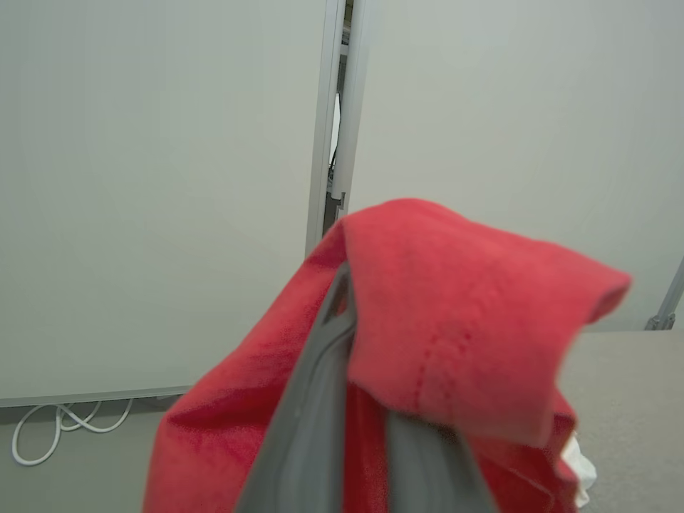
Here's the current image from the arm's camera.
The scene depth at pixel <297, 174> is 635 mm.
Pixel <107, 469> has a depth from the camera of 643 mm.
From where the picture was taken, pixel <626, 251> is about 901 mm away.
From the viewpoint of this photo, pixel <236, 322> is 719 mm away.
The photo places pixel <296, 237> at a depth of 680 mm.
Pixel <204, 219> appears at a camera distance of 628 mm.
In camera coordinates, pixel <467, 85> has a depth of 633 mm.
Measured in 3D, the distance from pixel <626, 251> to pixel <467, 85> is 691 mm.
